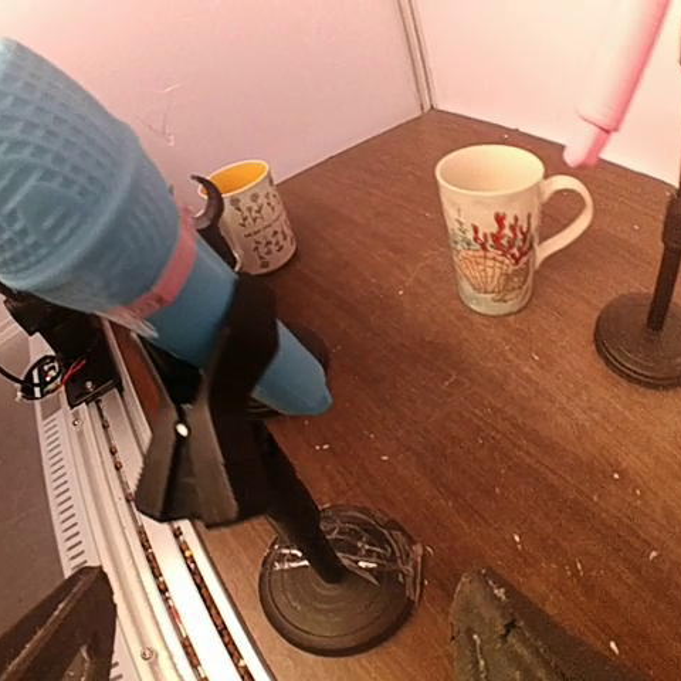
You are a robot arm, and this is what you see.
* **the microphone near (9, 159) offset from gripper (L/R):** left: 0.046 m
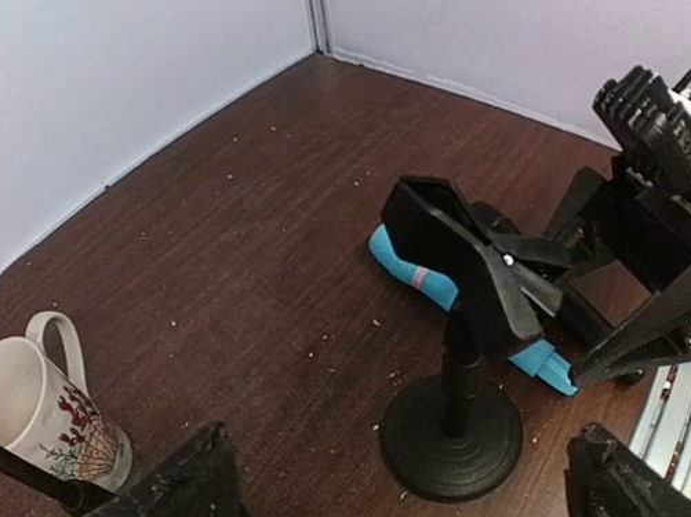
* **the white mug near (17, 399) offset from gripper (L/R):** left: 0.300 m
